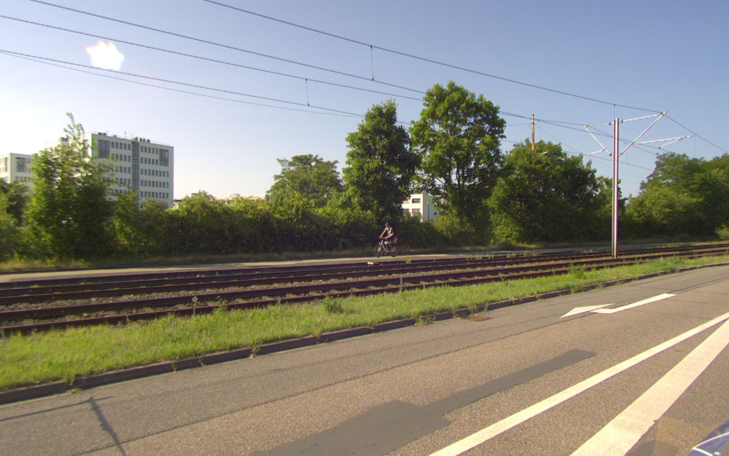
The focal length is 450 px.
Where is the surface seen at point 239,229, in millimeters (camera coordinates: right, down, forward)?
(-6218, 71, 22025)

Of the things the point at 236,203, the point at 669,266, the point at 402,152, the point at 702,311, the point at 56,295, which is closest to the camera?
the point at 702,311

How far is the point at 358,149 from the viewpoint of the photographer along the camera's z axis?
27.4 m

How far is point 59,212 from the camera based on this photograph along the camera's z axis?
17.8m

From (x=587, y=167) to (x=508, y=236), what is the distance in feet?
36.8

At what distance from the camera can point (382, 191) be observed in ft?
91.8

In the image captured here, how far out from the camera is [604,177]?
50.0m

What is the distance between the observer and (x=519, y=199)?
122ft

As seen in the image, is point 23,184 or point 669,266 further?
point 23,184

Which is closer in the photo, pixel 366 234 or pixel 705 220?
pixel 366 234

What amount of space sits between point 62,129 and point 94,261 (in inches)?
204

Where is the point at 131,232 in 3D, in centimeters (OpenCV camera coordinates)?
(-1033, 21, 1950)

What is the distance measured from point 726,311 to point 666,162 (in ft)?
227

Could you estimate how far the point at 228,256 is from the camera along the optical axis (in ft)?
68.8

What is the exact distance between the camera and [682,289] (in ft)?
37.5

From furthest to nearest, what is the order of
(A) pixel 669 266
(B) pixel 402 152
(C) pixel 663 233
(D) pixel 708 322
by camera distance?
(C) pixel 663 233 → (B) pixel 402 152 → (A) pixel 669 266 → (D) pixel 708 322

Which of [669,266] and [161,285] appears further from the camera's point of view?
[669,266]

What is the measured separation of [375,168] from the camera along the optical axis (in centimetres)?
2641

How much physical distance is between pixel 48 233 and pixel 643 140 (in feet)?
92.5

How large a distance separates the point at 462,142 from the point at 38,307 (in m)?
26.6

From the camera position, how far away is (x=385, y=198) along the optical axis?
28.1m

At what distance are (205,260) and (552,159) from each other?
31.9 metres

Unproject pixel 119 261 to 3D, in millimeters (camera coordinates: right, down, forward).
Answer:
(-10285, 1345, 18410)
